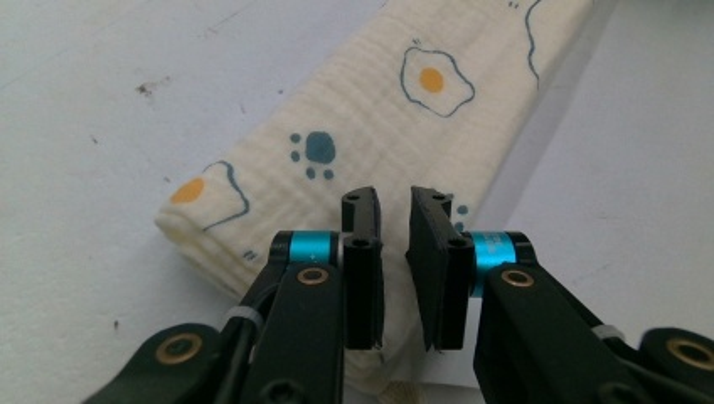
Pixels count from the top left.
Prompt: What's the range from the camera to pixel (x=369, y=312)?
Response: Close to 7.6cm.

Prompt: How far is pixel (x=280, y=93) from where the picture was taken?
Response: Its depth is about 14.7cm.

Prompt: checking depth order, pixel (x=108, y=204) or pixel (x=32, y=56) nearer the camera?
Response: It's pixel (x=108, y=204).

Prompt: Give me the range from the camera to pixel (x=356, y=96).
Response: Somewhere near 12.7cm.

